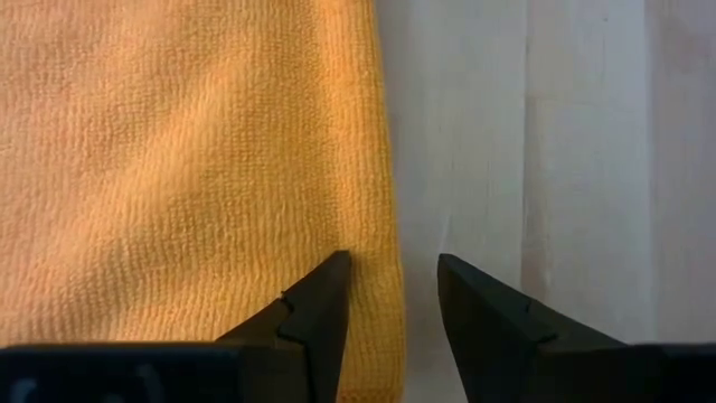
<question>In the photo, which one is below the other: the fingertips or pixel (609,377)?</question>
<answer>pixel (609,377)</answer>
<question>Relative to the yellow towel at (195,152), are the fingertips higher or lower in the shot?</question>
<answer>lower</answer>
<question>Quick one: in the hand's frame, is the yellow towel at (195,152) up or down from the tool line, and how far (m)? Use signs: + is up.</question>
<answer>0.034</answer>
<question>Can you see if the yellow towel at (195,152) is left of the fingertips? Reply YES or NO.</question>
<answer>YES</answer>
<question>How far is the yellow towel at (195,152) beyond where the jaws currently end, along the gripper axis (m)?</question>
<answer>0.006</answer>
